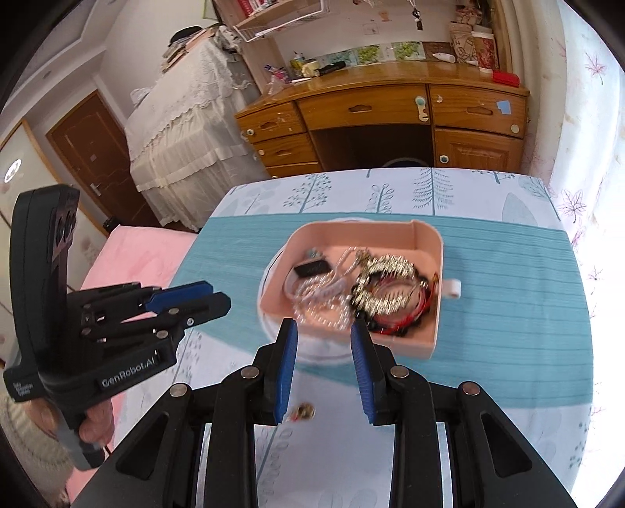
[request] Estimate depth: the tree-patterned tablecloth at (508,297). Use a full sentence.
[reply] The distance between the lens and the tree-patterned tablecloth at (508,297) is 201 mm.
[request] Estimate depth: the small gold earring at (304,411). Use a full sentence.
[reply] The distance between the lens and the small gold earring at (304,411) is 209 mm.
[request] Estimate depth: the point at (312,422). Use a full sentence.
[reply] The distance between the lens and the point at (312,422) is 200 mm.
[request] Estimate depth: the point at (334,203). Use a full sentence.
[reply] The distance between the lens and the point at (334,203) is 375 mm.
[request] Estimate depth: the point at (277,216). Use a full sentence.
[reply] The distance between the lens and the point at (277,216) is 404 mm.
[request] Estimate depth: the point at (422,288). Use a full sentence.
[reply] The distance between the lens and the point at (422,288) is 217 mm.
